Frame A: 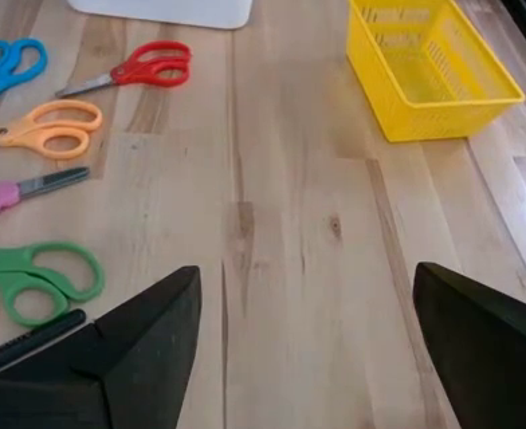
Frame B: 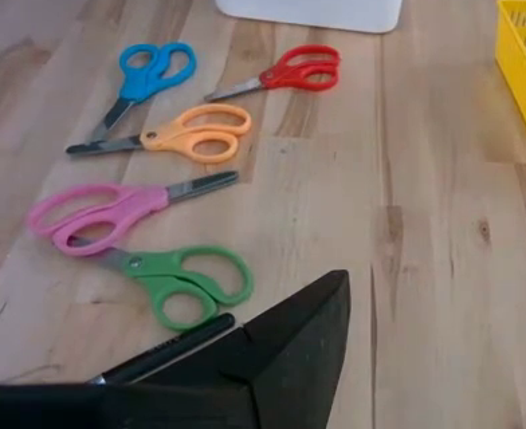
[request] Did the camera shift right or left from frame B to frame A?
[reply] right
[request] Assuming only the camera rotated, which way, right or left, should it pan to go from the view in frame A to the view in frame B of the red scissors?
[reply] left
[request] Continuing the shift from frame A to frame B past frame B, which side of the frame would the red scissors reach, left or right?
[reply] right
